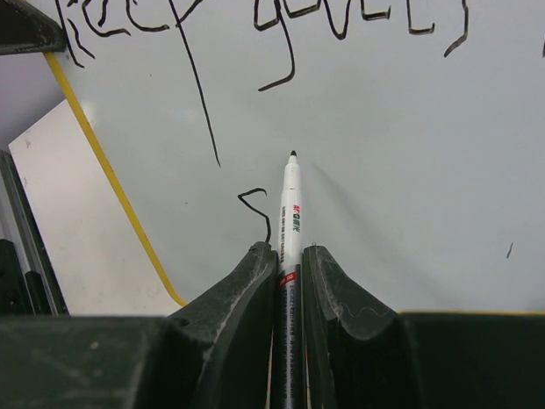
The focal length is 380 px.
Less than 9 centimetres from the camera: is that where the point at (455, 35) is? Yes or no?
Answer: No
Estimate the camera's range to the point at (16, 98). Use cm.
Answer: 55.4 centimetres
Checking: how far is the point at (185, 23) from my camera right now, in cm?
Answer: 19.4 centimetres
Which sits closer to the camera, the point at (45, 181) or the point at (242, 118), in this frame?
Answer: The point at (242, 118)
